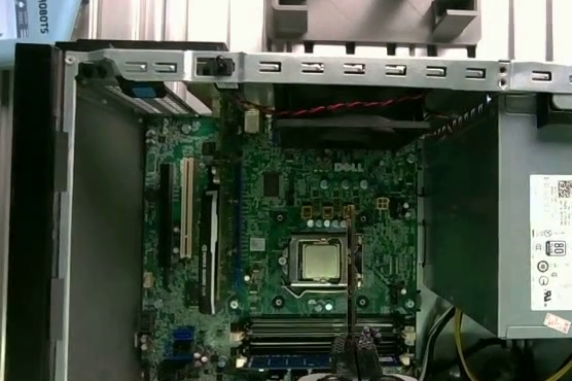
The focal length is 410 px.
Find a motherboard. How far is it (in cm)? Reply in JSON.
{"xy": [250, 252], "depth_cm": 36.3}
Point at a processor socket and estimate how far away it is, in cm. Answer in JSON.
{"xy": [319, 255], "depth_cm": 36.1}
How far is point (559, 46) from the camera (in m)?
0.40
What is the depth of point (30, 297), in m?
0.20
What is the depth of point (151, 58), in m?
0.21
